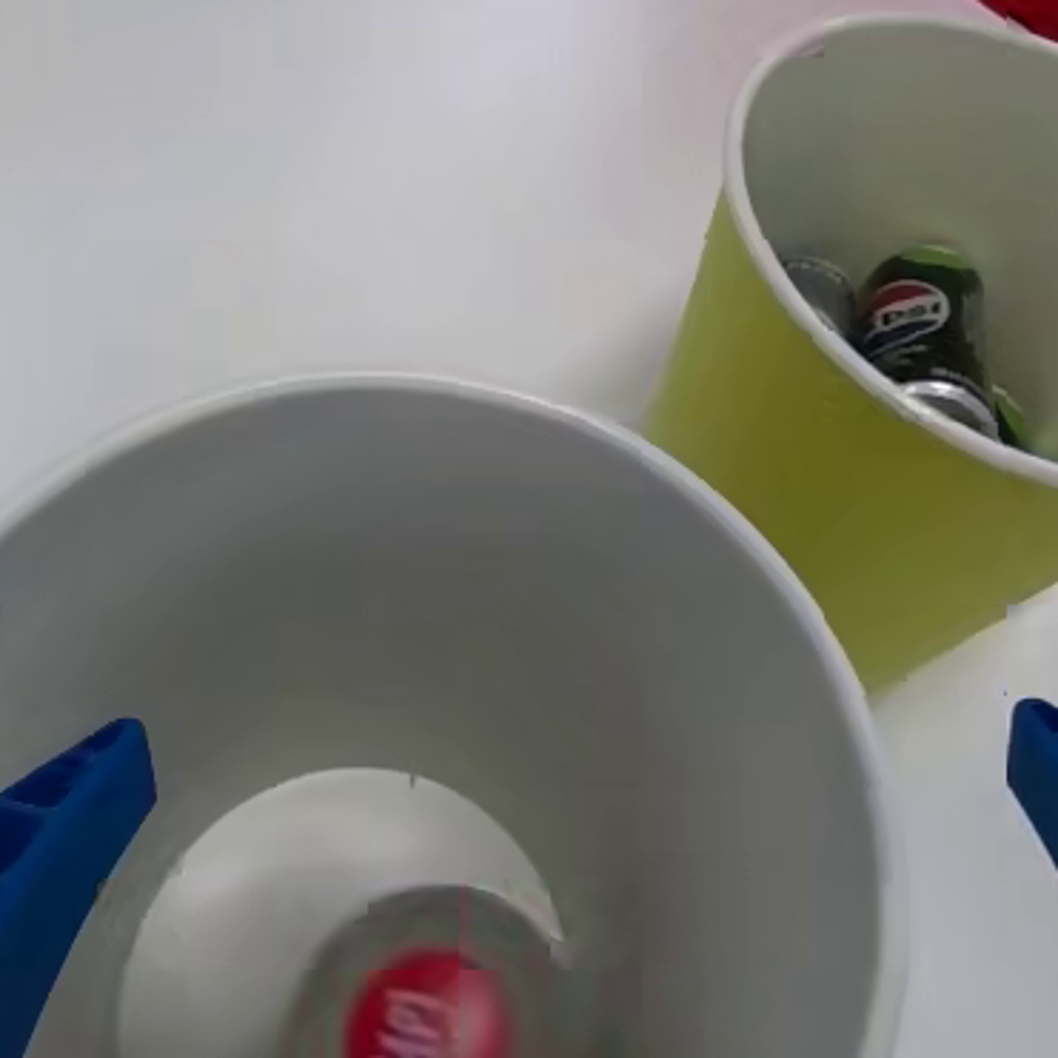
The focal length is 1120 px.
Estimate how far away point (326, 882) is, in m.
0.377
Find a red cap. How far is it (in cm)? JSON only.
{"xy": [426, 1039], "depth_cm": 34.3}
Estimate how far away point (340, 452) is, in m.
0.276
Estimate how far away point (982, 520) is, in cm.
32.0
